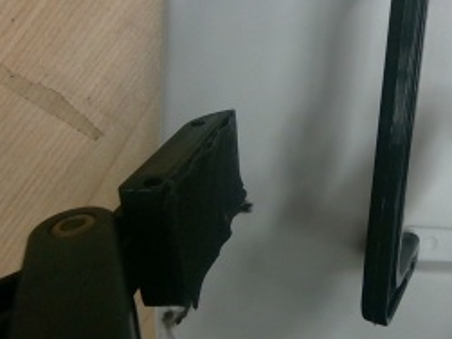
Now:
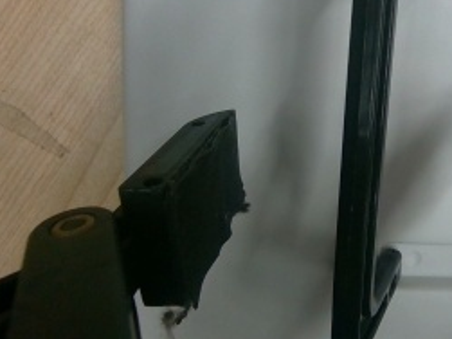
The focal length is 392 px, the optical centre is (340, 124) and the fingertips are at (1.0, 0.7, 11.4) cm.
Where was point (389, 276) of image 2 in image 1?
[408, 258]
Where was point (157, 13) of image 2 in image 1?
[195, 5]
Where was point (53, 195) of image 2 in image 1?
[86, 177]
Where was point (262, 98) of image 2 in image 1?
[290, 87]
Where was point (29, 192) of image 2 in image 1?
[64, 172]
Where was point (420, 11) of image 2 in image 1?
[442, 9]
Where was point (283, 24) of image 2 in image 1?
[313, 18]
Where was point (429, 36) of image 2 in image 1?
[449, 34]
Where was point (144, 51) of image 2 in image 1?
[182, 43]
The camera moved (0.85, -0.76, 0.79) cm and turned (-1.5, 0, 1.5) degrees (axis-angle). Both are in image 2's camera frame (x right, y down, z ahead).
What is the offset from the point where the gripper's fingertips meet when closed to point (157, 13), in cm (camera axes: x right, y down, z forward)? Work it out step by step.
Same point in image 1: (195, 5)
Lens distortion: small
Corrected for the turn = (195, 5) rotated by (1.5, 0, -1.5) degrees = (191, -2)
Parallax in x = 191 - 157 = 34 px
Pixels from centre = 191 - 340 = -149 px
Depth = (focal length · move right - pixels from centre · move ahead) / parallax = (392 · 0.85 - (-149) · 0.79) / 34 = (333.2 - (-117.71)) / 34 = 450.91 / 34 = 13.3 cm
Right of the camera = (x - centre x) · depth / focal length = (157 - 340) · 13.3 / 392 = -6.2 cm
Down from the camera = (y - centre y) · depth / focal length = (13 - 124) · 13.3 / 392 = -3.8 cm
Offset = (right, down, depth) - fingertips = (-6.2, -3.8, 13.3) - (1.0, 0.7, 11.4) = (-7.2, -4.5, 1.9) cm
Between the fingers? no
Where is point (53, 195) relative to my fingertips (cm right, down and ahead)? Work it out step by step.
Same point in image 1: (86, 177)
Lens distortion: small
Corrected for the turn = (86, 177) rotated by (1.5, 0, -1.5) degrees = (88, 173)
Parallax in x = 88 - 53 = 35 px
Pixels from centre = 88 - 340 = -252 px
Depth = (focal length · move right - pixels from centre · move ahead) / parallax = (392 · 0.85 - (-252) · 0.79) / 35 = (333.2 - (-199.08)) / 35 = 532.28 / 35 = 15.2 cm
Right of the camera ≈ -11.3 cm
Down from the camera ≈ 2.8 cm
Offset = (right, down, depth) - fingertips = (-11.3, 2.8, 15.2) - (1.0, 0.7, 11.4) = (-12.3, 2.1, 3.8) cm
Between the fingers? no
